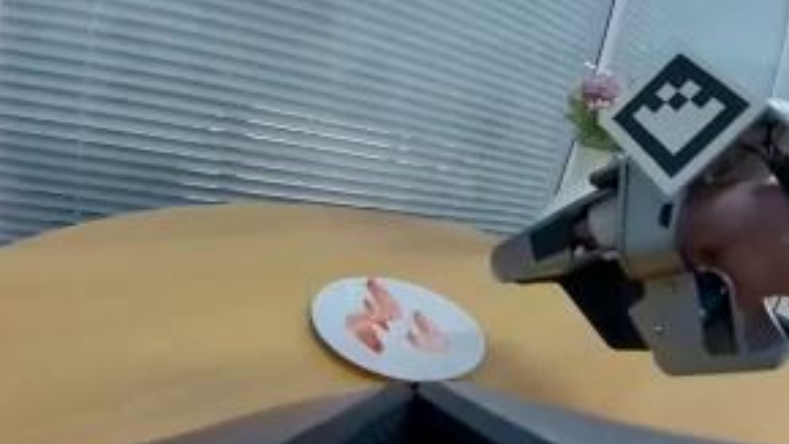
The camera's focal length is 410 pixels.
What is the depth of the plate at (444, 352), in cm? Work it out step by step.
True span ≈ 15.2 cm
Edge pixels: (310, 309), (482, 352)
Span in pixels = √((482 − 310)² + (352 − 309)²) = 177 px
Depth = focal length × true span / span in pixels = 410 × 15.2 / 177 = 35.2 cm
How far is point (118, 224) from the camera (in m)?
0.391
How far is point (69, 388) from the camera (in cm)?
18.7
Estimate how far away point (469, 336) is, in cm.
35.2
